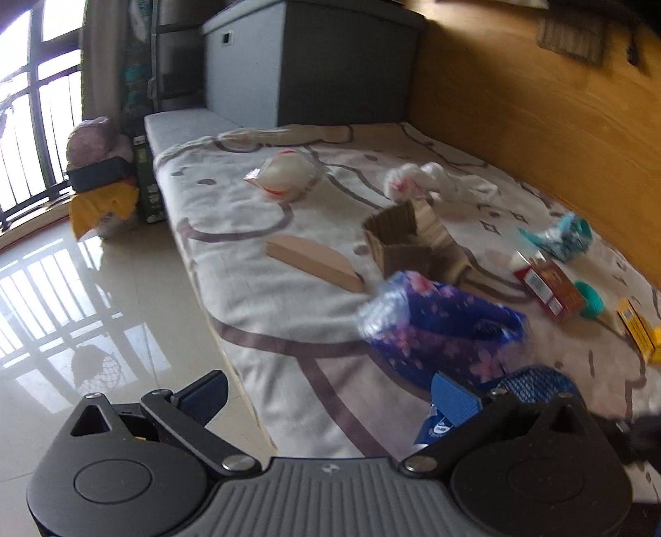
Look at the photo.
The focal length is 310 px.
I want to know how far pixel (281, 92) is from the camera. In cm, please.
48.5 cm
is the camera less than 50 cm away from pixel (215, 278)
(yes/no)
Yes
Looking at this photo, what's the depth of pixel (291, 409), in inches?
6.9 in
